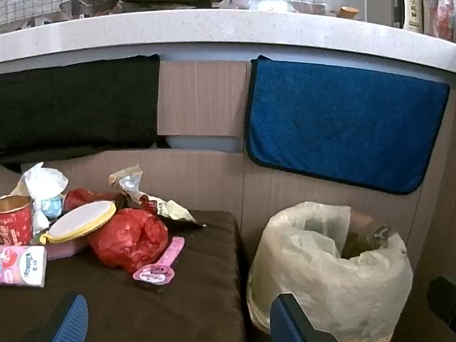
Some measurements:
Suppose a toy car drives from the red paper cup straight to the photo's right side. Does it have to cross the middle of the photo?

yes

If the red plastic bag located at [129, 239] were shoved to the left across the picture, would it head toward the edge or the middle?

the edge

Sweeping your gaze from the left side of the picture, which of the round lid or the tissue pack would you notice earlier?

the tissue pack

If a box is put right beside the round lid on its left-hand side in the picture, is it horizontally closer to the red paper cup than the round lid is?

yes

